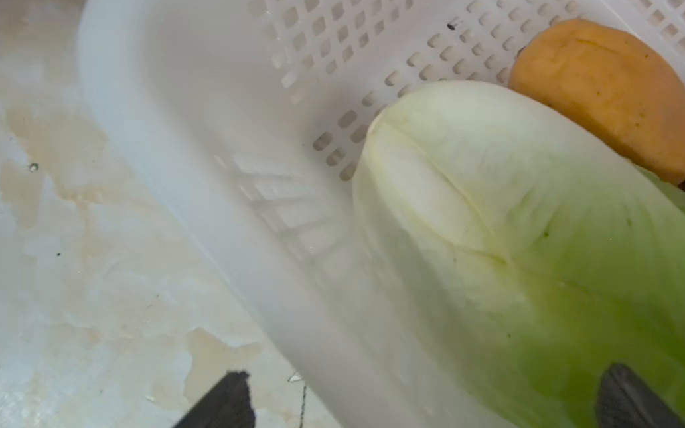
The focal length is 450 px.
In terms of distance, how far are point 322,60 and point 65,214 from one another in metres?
0.126

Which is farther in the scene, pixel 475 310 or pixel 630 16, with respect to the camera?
pixel 630 16

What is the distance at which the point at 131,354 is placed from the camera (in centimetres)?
21.3

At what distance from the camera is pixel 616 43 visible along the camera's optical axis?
0.561 feet

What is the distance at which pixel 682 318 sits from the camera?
0.373 ft

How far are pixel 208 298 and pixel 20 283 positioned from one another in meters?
0.073

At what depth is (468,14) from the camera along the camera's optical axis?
232 mm

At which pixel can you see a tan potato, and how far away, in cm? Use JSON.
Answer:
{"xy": [606, 96], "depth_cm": 16.4}

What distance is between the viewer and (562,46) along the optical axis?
17.7cm

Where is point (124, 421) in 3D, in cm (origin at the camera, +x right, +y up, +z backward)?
(-8.2, -7.4, -21.1)

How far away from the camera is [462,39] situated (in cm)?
23.0

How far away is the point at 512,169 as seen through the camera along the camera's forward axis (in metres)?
0.134

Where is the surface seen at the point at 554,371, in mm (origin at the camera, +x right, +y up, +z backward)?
(58, -40, -121)

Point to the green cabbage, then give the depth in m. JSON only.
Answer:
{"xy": [599, 284], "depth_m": 0.120}

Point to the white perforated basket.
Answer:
(191, 89)

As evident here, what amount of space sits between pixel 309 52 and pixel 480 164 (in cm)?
9.1

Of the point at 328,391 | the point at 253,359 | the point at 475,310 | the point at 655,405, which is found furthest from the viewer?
the point at 253,359

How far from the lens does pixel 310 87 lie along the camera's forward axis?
0.677 feet

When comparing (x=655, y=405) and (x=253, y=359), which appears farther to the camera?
(x=253, y=359)

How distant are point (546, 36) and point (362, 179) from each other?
0.111 m
